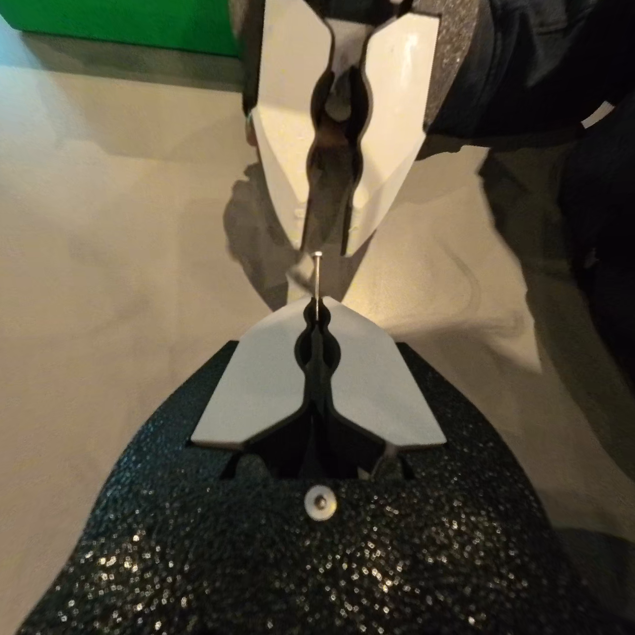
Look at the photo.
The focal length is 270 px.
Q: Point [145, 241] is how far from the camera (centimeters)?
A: 16.4
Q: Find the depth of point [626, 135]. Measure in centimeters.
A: 15.7
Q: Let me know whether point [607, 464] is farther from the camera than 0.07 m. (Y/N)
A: Y
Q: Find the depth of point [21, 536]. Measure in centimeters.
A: 11.2
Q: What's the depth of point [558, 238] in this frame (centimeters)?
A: 19.1
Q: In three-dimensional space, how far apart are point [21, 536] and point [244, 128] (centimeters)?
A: 26.2
